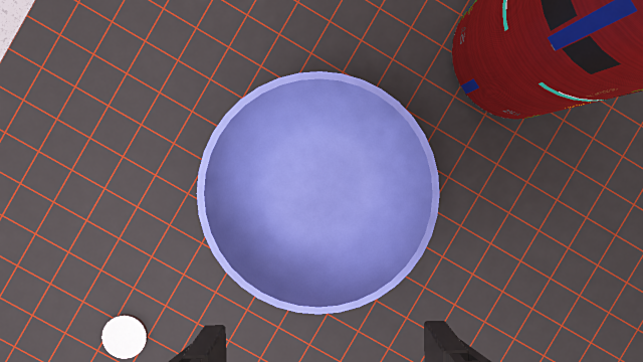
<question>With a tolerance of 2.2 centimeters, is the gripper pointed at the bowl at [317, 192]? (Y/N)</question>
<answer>N</answer>
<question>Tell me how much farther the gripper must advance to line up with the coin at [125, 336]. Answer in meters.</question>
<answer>0.068</answer>
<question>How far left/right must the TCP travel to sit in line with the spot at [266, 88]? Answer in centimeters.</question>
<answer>left by 2.4</answer>
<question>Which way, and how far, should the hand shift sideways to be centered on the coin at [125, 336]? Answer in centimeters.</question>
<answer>left by 10.0</answer>
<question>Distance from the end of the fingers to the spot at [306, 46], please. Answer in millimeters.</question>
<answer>137</answer>
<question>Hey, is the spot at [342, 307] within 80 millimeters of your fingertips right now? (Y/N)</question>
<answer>Y</answer>
